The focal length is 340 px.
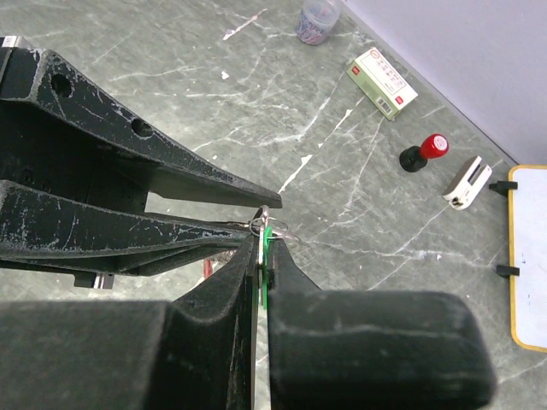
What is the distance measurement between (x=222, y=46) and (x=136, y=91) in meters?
0.153

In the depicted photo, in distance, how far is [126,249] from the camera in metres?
0.131

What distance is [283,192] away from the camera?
0.488 metres

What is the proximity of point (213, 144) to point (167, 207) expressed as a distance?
111 mm

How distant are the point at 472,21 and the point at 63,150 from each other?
0.615 metres

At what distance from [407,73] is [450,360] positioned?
2.179 ft

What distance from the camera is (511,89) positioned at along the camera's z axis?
0.563m

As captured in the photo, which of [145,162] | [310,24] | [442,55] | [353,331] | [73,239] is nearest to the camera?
[353,331]

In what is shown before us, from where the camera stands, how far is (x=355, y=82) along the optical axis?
0.572 m

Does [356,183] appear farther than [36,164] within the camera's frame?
Yes

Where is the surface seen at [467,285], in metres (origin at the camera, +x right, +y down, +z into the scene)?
(0.299, 0.133, 0.532)

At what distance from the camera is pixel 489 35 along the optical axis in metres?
0.526

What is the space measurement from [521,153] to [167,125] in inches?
25.19

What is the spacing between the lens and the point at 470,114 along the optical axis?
0.638 metres

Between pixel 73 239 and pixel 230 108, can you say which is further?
pixel 230 108

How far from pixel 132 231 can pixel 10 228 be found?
4.0cm

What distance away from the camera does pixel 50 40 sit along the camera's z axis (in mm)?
453

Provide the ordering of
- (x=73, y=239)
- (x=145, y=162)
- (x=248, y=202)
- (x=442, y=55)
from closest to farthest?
(x=73, y=239) < (x=145, y=162) < (x=248, y=202) < (x=442, y=55)

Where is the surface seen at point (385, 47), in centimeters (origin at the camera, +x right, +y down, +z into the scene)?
(19.9, -29.1, 62.5)

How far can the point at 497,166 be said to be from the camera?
2.019ft

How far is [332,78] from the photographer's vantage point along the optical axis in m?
0.564

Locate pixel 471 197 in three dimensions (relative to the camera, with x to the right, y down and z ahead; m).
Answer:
(0.312, -0.008, 0.544)

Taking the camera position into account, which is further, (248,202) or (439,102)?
(439,102)
